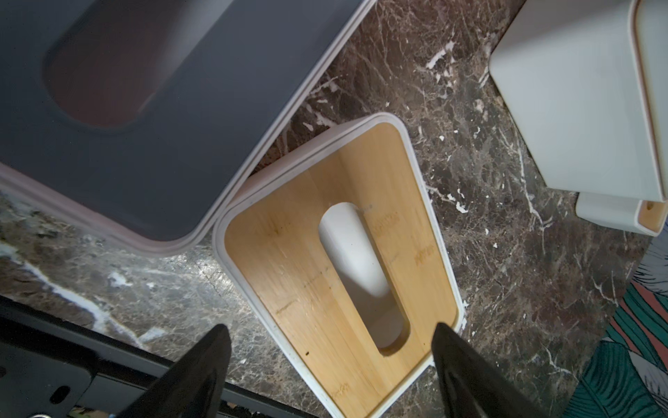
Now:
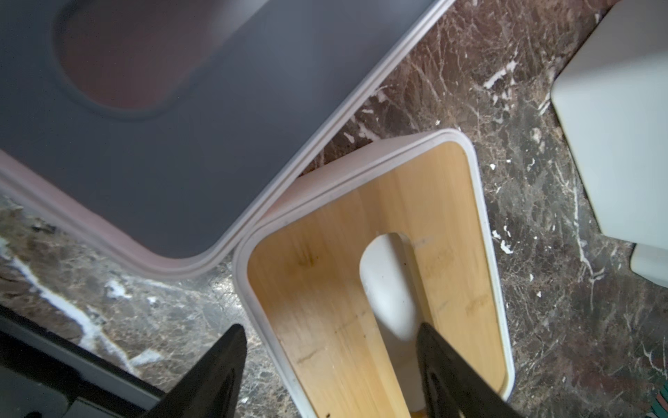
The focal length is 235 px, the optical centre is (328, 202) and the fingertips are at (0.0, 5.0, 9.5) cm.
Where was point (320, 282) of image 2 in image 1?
[287, 247]
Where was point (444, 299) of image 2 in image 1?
[395, 252]
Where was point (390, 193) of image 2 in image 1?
[337, 171]
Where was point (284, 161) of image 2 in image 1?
[246, 152]
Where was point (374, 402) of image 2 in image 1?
[345, 340]
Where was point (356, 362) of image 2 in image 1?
[325, 308]
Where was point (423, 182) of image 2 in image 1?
[364, 158]
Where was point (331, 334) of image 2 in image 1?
[301, 288]
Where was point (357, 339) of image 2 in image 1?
[324, 291]
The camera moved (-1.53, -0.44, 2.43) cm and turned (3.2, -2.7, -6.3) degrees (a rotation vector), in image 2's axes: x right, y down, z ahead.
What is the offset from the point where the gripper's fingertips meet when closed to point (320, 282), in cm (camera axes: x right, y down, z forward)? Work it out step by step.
In image 1: (287, 247)
Lens distortion: small
Without the rotation = (287, 247) rotated by (-3.2, 2.7, 6.3) degrees = (292, 256)
Disparity in x = 292 - 320 = -28 px
Pixels from centre = 292 - 328 = -36 px
Depth = (focal length * move right - pixels from centre * move ahead) / disparity = (235 * (-1.53) - (-36) * 2.43) / (-28) = (-359.55 - (-87.48)) / (-28) = -272.07 / (-28) = 9.7 cm
Right of the camera ~ -0.3 cm
Down from the camera ~ 3.1 cm
From the fingertips = (right, down, depth) - fingertips = (-0.3, 3.1, 9.7) - (0.0, 5.0, 9.5) = (-0.3, -1.9, 0.2) cm
Would closing now pinch that exact spot? maybe
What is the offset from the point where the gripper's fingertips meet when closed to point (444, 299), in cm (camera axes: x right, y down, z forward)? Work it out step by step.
In image 1: (395, 252)
Lens distortion: small
Without the rotation = (395, 252) rotated by (-3.2, 2.7, 6.3) degrees = (401, 275)
Disparity in x = 401 - 444 = -43 px
Pixels from centre = 401 - 328 = 73 px
Depth = (focal length * move right - pixels from centre * move ahead) / disparity = (235 * (-1.53) - 73 * 2.43) / (-43) = (-359.55 - 177.39) / (-43) = -536.94 / (-43) = 12.5 cm
Right of the camera ~ 6.2 cm
Down from the camera ~ 4.8 cm
From the fingertips = (right, down, depth) - fingertips = (6.2, 4.8, 12.5) - (0.0, 5.0, 9.5) = (6.2, -0.2, 3.0) cm
Would closing now pinch that exact spot? no
